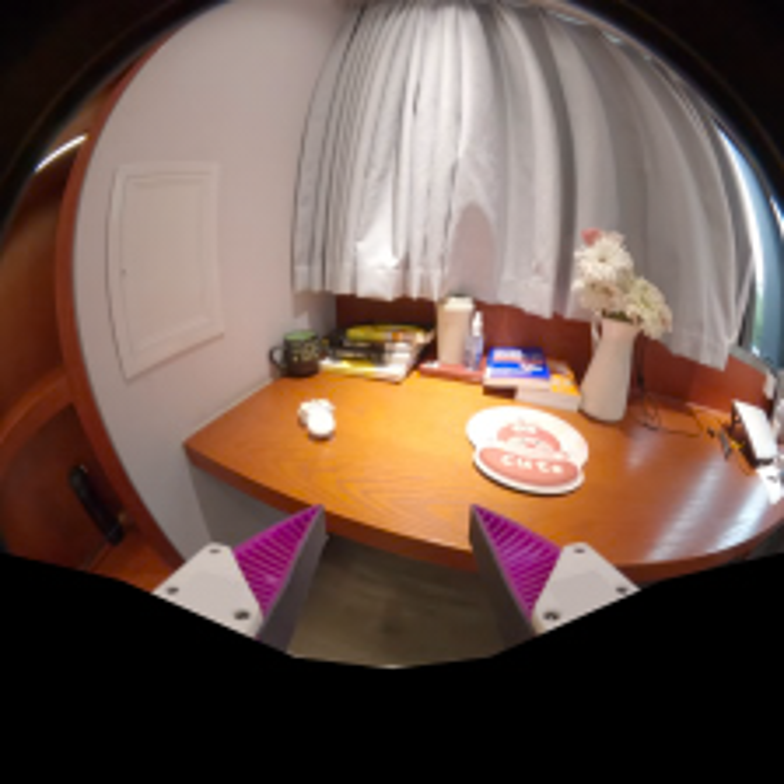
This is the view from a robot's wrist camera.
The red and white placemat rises 2.0 cm from the work surface.
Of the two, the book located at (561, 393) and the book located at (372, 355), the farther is the book located at (372, 355).
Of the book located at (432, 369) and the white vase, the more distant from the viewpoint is the book.
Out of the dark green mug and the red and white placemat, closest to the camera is the red and white placemat.
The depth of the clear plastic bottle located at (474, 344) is 67.9 cm.
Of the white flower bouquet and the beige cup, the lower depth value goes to the white flower bouquet.
